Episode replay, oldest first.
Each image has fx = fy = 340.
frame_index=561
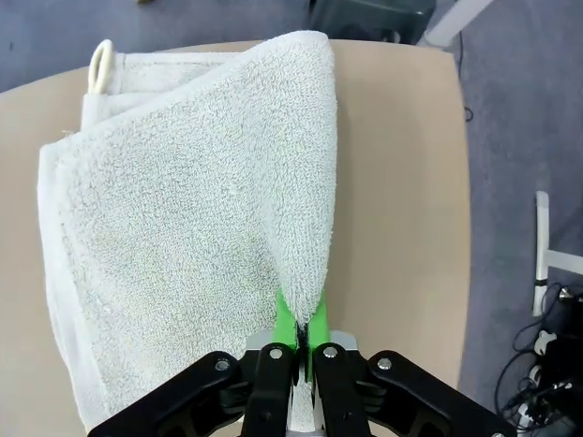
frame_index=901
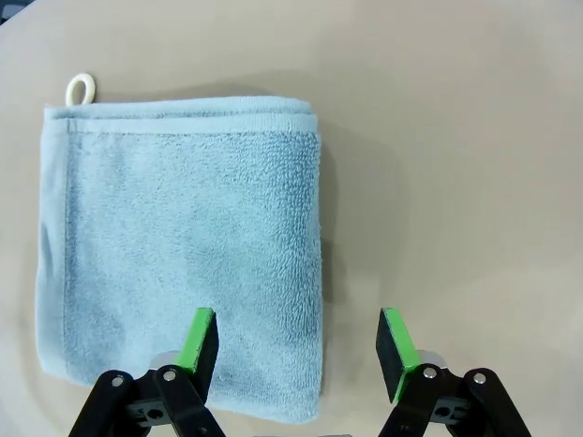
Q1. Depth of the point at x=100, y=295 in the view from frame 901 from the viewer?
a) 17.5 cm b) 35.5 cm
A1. a

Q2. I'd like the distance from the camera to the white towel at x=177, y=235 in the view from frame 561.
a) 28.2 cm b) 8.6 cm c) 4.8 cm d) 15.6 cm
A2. d

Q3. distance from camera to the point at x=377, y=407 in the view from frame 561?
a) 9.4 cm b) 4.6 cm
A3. a

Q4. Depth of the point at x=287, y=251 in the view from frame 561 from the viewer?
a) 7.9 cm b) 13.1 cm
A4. b

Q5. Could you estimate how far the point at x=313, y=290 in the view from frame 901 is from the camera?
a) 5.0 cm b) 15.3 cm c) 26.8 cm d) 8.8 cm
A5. b

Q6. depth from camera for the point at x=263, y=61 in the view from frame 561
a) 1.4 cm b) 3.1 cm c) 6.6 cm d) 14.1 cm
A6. d

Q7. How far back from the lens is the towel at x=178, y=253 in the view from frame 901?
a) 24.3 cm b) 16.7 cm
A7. b

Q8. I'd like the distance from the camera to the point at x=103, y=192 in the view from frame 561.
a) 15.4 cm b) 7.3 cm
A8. a

